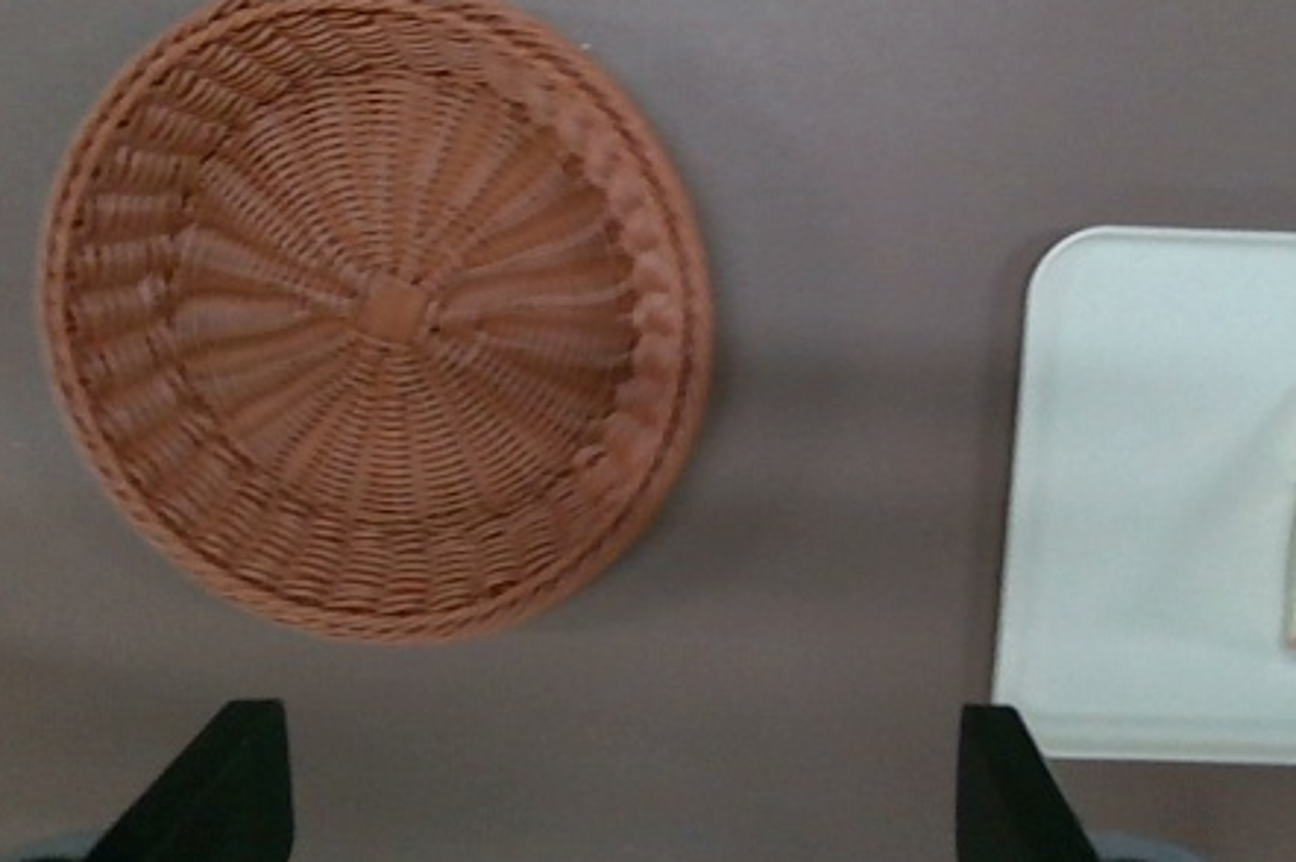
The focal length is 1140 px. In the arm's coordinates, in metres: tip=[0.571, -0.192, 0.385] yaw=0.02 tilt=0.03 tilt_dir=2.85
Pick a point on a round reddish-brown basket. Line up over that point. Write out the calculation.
Round reddish-brown basket: at (373, 306)
Spot straight below the gripper: (704, 356)
Error right in the image ≈ -0.155 m
Error up in the image ≈ 0.017 m
Image right, in the arm's axes = (cos(yaw), sin(yaw)) = (cos(0.02), sin(0.02)) = (1.000, 0.020)
Image up, in the arm's axes = (-sin(yaw), cos(yaw)) = (-0.020, 1.000)
Move = error right × image right + error up × image up = -0.155 × (1.000, 0.020) + 0.017 × (-0.020, 1.000) = (-0.155, 0.014) m
New position = tip + move = (0.571, -0.192) + (-0.155, 0.014) = (0.416, -0.178) m
Length of the move = √((-0.155)² + 0.014²) = 0.156 m
Lined up before the move (within 0.02 m)? 0.156 ≥ 0.02, so no
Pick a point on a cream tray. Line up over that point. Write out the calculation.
Cream tray: at (1147, 517)
Spot straight below the gripper: (704, 356)
Error right in the image ≈ 0.213 m
Error up in the image ≈ -0.092 m
Image right, in the arm's axes = (cos(yaw), sin(yaw)) = (cos(0.02), sin(0.02)) = (1.000, 0.020)
Image up, in the arm's axes = (-sin(yaw), cos(yaw)) = (-0.020, 1.000)
Move = error right × image right + error up × image up = 0.213 × (1.000, 0.020) + (-0.092) × (-0.020, 1.000) = (0.215, -0.088) m
New position = tip + move = (0.571, -0.192) + (0.215, -0.088) = (0.786, -0.280) m
Length of the move = √(0.215² + (-0.088)²) = 0.232 m
Lined up before the move (within 0.02 m)? 0.232 ≥ 0.02, so no
